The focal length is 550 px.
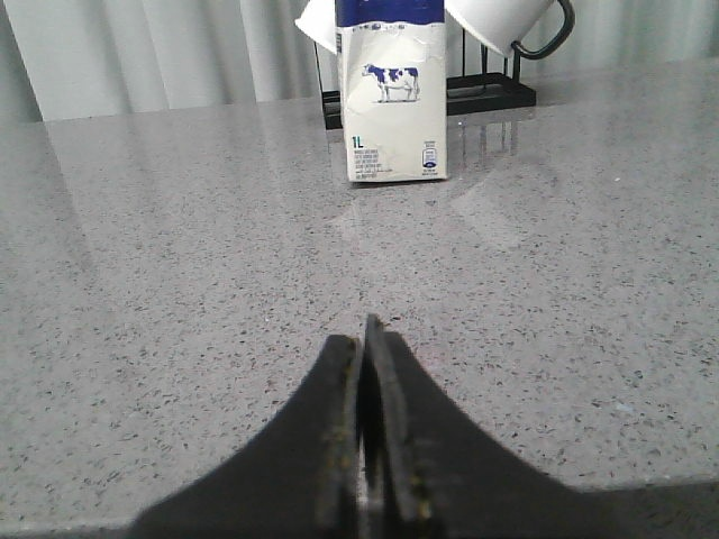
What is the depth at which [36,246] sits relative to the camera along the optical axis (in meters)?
0.382

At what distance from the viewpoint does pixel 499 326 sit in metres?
0.249

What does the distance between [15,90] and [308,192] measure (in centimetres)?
57.2

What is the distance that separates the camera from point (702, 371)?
0.692 feet

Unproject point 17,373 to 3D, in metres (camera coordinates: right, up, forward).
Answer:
(-0.156, -0.059, 0.252)

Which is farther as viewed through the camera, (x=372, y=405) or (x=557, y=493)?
(x=372, y=405)

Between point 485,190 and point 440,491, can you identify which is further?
point 485,190

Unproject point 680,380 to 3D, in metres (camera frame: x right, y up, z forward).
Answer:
(0.120, -0.051, 0.208)

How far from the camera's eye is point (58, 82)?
745 mm

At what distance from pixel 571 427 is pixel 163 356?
174 millimetres

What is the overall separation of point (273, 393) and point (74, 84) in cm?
68.7

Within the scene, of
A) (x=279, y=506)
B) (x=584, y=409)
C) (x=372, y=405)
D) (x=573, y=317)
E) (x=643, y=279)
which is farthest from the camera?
(x=643, y=279)

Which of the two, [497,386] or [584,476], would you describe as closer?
[584,476]

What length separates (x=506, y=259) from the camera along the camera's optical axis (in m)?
0.301

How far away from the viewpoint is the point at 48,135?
0.692m

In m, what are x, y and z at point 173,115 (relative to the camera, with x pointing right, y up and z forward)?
(-0.246, 0.171, 0.730)

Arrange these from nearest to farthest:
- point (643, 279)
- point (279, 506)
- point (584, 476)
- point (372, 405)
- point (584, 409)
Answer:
point (279, 506) < point (372, 405) < point (584, 476) < point (584, 409) < point (643, 279)

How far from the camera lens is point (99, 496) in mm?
186

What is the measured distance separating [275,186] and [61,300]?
0.185 m

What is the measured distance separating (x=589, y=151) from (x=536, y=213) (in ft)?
0.436

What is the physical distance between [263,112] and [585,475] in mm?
602

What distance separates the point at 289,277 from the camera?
307 mm

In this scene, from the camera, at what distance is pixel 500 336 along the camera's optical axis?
0.242 metres
